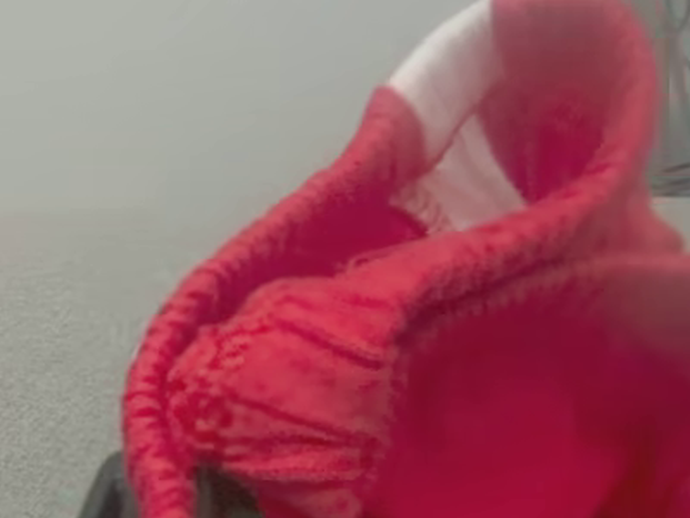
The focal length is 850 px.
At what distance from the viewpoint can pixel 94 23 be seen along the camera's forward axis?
77.5 centimetres

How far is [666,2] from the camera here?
61.1cm

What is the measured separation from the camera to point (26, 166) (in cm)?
91.1

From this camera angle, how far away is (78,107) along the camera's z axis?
2.735 ft

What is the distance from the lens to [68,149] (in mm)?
872

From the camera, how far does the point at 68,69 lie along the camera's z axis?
0.815 m

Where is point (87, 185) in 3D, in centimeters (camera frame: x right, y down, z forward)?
(-27.2, -8.0, 88.7)

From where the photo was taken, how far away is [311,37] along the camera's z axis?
0.703 m

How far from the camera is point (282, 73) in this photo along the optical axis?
730 mm

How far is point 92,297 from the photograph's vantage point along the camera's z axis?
37.9cm

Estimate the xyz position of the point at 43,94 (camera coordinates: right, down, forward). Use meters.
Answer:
(-0.301, -0.167, 0.843)
